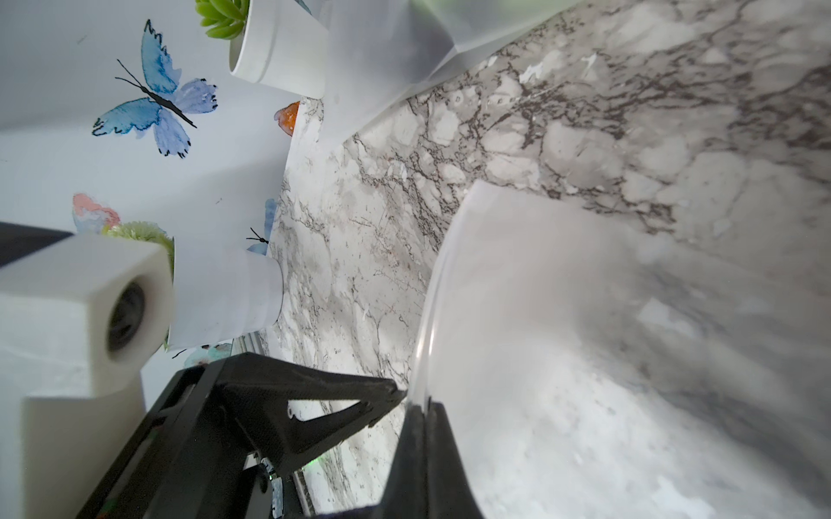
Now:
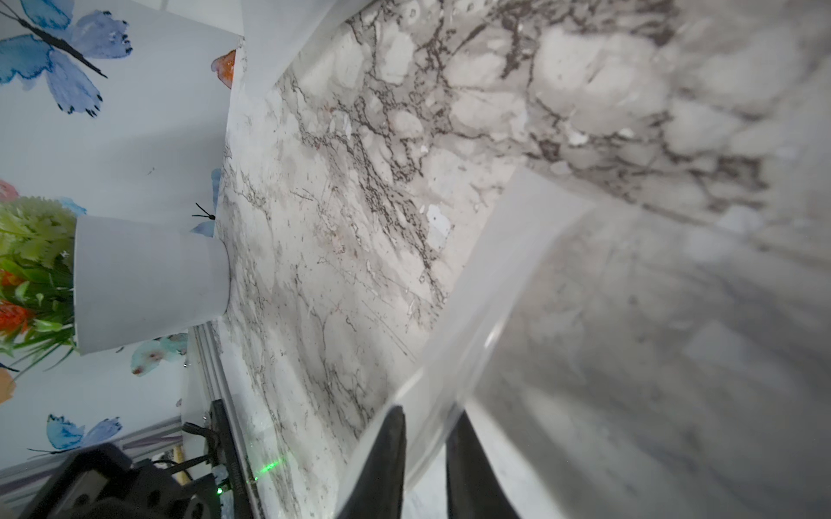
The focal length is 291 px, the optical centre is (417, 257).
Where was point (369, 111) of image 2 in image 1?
[422, 162]
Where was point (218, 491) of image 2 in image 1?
[269, 477]
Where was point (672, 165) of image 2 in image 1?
[626, 208]
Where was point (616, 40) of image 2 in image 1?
[592, 133]
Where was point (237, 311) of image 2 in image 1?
[289, 320]
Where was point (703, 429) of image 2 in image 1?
[650, 364]
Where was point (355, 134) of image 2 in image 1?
[409, 178]
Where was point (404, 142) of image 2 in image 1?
[450, 185]
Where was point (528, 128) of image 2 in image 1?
[540, 182]
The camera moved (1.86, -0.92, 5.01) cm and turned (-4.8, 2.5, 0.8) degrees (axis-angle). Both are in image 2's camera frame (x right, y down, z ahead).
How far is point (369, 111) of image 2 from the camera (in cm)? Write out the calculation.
Same point in image 1: (422, 162)
Lens distortion: small, but non-square pixels can throw off triangulation
Depth by eye ≈ 15.0 cm
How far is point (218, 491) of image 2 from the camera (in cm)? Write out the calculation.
Same point in image 1: (269, 477)
Lens distortion: small, but non-square pixels can throw off triangulation
Depth by eye ≈ 29.9 cm
